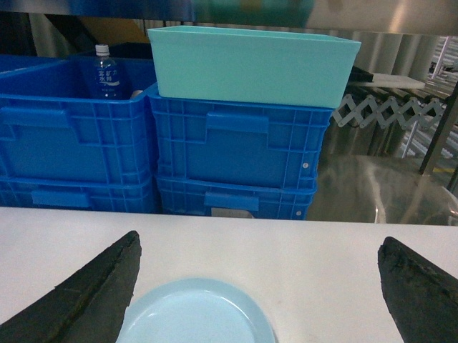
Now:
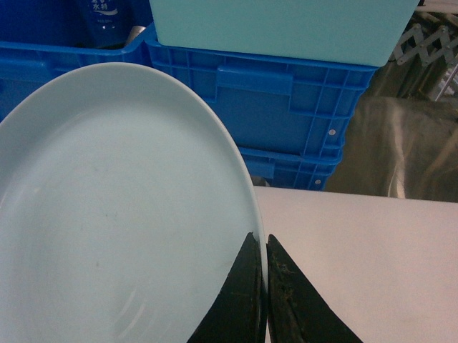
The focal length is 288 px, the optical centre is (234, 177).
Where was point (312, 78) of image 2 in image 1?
[283, 119]
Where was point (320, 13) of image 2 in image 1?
[285, 69]
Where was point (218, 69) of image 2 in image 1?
[208, 114]
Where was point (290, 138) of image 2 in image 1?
[270, 172]
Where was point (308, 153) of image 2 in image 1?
[287, 186]
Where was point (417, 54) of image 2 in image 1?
[375, 119]
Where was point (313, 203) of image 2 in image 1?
[296, 229]
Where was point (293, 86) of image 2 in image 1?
[269, 126]
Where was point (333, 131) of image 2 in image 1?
[306, 164]
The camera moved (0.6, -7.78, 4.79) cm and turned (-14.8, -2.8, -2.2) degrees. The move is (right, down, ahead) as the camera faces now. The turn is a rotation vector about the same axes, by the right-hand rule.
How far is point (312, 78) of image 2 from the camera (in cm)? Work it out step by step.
Match in image 1: (283, 119)
Lens distortion: small
Without the rotation = (283, 119) rotated by (14.8, 2.8, 2.2) degrees = (307, 37)
Parallax in y = 37 - 78 = -41 px
Pixels from centre = 37 - 177 = -140 px
Depth = (focal length * move down - pixels from centre * move ahead) / parallax = (288 * (-7.78) - (-140) * 4.79) / (-41) = (-2240.64 - (-670.6)) / (-41) = -1570.04 / (-41) = 38.3 cm
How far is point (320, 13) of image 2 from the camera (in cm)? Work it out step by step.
Match in image 1: (285, 69)
Lens distortion: small
Without the rotation = (285, 69) rotated by (14.8, 2.8, 2.2) degrees = (315, -26)
Parallax in y = -26 - 13 = -39 px
Pixels from centre = -26 - 177 = -203 px
Depth = (focal length * move down - pixels from centre * move ahead) / parallax = (288 * (-7.78) - (-203) * 4.79) / (-39) = (-2240.64 - (-972.37)) / (-39) = -1268.27 / (-39) = 32.5 cm
